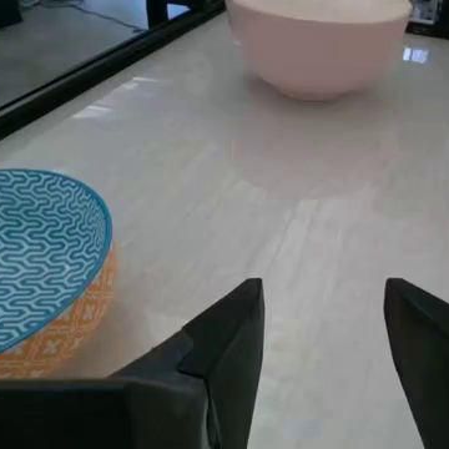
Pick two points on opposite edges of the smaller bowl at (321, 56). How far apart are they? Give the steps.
Actual span ≈ 15.1 cm
Edges: (242, 49), (395, 50)
Span in pixels = √((395 - 242)² + (50 - 49)²) = 153 px
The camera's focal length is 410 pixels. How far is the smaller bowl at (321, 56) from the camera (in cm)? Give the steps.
Distance = focal length × actual span / span in pixels = 410 × 15.1 / 153 = 40.5 cm
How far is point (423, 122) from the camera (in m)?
0.447
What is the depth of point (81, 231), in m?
0.223
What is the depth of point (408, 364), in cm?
8.8
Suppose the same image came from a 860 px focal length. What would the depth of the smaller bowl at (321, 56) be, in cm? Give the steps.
Distance = focal length × actual span / span in pixels = 860 × 15.1 / 153 = 84.9 cm
